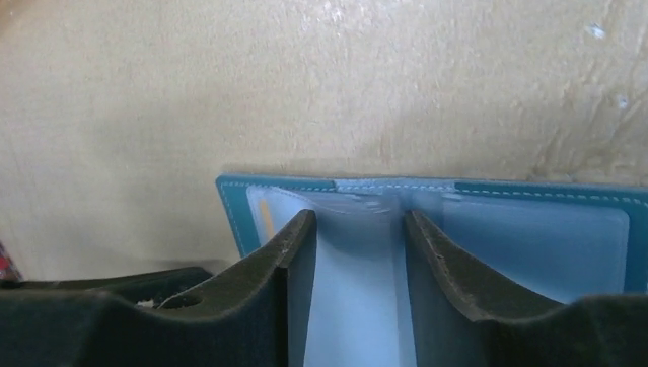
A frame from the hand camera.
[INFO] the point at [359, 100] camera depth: 14.5 cm
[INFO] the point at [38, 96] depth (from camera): 24.1 cm
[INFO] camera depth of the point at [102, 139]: 22.8 cm
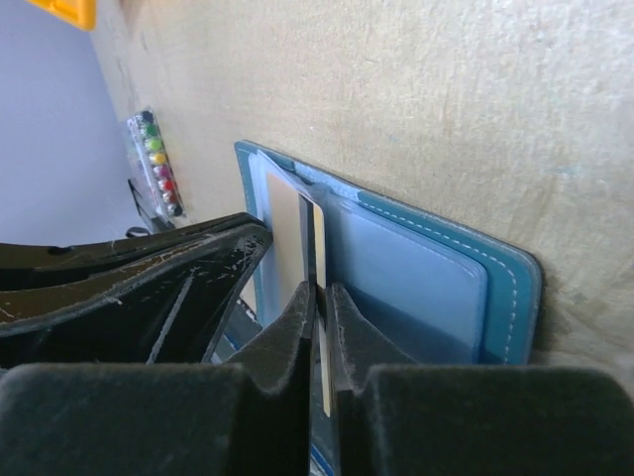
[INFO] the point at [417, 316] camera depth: 11.6 cm
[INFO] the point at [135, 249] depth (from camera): 17.2 cm
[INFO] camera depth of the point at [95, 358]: 16.3 cm
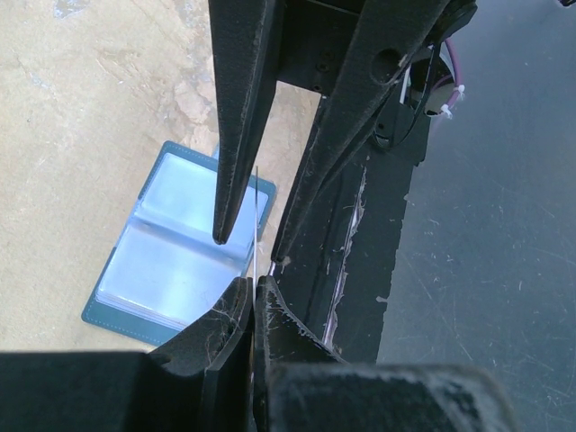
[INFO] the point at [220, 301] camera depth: 11.1 cm
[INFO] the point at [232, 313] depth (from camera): 10.0 cm
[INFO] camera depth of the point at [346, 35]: 13.9 cm
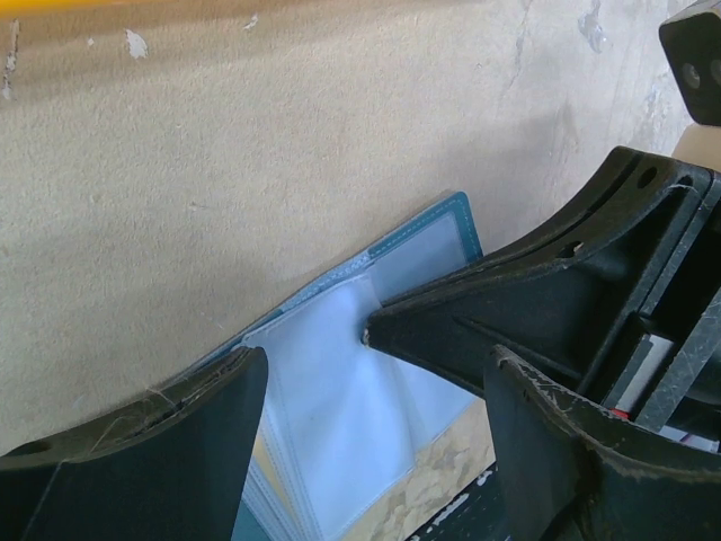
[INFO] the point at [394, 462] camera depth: 22.4 cm
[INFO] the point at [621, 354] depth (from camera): 15.0 cm
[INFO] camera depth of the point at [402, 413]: 22.3 cm
